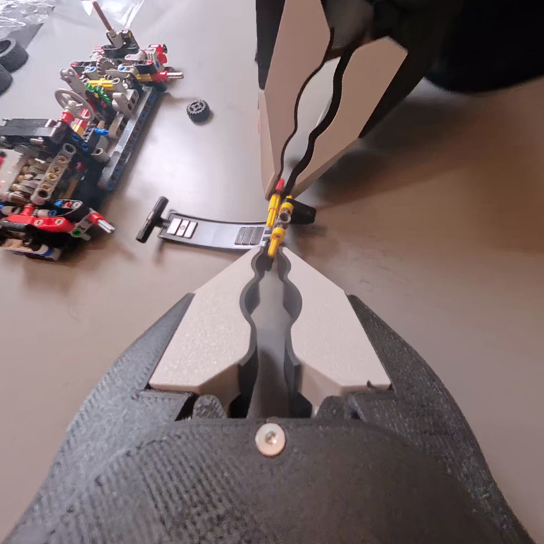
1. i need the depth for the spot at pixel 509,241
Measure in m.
~0.156 m
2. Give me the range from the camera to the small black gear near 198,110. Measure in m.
~0.224 m
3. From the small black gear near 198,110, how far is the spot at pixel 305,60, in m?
~0.138 m
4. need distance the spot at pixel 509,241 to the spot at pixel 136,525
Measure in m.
~0.218 m
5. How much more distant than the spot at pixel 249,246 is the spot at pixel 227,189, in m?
~0.026 m
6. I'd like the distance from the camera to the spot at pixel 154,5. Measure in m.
~0.310 m
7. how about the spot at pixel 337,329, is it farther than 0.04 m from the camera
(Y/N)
Y
